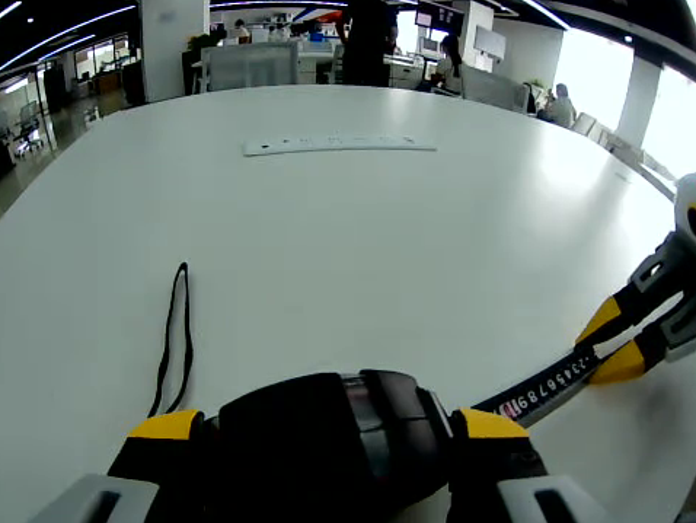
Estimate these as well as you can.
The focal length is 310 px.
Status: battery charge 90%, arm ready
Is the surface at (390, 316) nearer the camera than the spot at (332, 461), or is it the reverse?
spot at (332, 461)
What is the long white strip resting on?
The white table
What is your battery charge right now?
90%
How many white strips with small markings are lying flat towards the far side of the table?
One
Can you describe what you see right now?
Grippers with yellow and black fingers hold a black tape measure with its tape pulled out to the right over a white table, with a long white strip lying further back and an office with people in the background.
